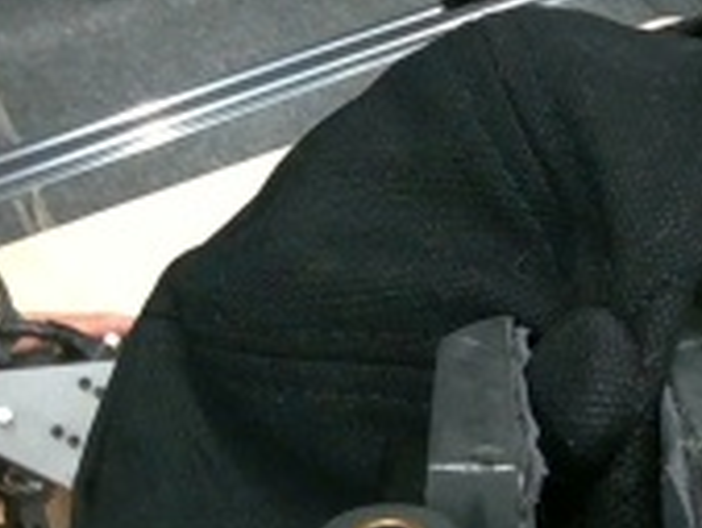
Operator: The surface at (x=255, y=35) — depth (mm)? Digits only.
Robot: 1588
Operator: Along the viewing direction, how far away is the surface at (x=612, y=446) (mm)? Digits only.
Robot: 86
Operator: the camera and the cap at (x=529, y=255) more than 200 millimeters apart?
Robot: No
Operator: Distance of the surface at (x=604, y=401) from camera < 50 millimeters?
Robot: No
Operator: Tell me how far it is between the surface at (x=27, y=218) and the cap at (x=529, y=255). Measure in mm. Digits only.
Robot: 1345
